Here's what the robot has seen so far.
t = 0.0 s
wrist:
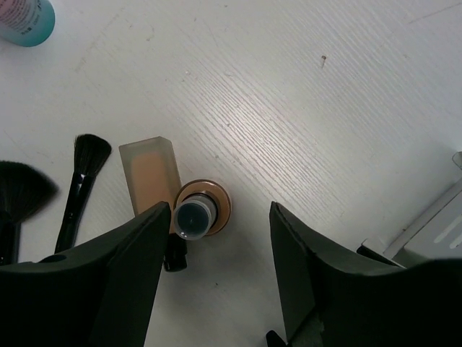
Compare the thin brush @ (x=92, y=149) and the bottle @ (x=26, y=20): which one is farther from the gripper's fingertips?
The bottle.
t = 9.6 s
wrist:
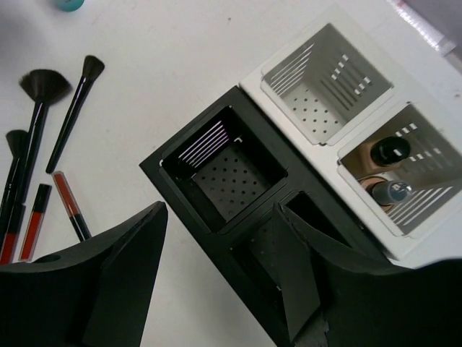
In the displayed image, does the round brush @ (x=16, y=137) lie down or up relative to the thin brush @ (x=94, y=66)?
Down.
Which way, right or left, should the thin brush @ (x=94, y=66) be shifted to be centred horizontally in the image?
Right.
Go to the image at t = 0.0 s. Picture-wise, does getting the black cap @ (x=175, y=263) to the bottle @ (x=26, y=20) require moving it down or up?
Up.
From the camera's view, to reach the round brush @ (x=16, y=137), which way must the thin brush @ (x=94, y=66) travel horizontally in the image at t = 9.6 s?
Left.
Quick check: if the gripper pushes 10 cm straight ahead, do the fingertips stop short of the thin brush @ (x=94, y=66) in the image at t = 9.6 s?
Yes.
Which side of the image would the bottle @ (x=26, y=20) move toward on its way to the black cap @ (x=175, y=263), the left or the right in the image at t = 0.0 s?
Right.
